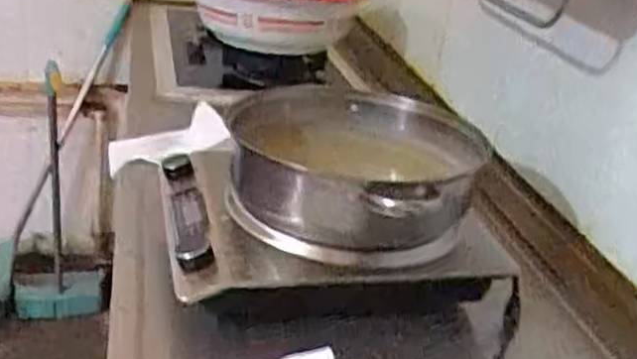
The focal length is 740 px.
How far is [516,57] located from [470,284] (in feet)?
1.215

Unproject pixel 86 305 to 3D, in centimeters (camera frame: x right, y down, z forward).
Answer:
(-62.4, 34.1, 200.0)

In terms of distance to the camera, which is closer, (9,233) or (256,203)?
(256,203)

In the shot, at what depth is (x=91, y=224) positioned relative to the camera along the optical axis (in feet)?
7.194

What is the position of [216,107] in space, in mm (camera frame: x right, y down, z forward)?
(-179, -126, 1305)

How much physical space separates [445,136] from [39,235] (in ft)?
5.456

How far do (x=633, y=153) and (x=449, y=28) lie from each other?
23.01 inches

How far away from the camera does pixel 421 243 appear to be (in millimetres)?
813

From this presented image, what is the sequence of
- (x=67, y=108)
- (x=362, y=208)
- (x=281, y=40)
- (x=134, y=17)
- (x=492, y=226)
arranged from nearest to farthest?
(x=362, y=208) → (x=492, y=226) → (x=281, y=40) → (x=134, y=17) → (x=67, y=108)

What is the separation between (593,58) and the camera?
919mm

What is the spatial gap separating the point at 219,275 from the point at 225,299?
0.039 meters

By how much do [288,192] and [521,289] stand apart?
294 mm

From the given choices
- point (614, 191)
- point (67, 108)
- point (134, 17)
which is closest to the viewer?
point (614, 191)

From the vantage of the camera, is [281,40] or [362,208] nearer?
[362,208]

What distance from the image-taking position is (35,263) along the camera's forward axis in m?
2.388

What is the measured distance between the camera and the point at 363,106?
105.8cm

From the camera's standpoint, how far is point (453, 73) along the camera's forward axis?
1.209m

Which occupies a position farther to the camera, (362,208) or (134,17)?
(134,17)

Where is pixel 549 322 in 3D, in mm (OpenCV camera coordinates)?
(260, 161, 834)

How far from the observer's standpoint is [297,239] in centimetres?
81.9

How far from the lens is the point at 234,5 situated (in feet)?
4.954

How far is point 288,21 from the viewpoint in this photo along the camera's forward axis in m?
1.459

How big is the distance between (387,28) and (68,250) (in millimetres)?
1267
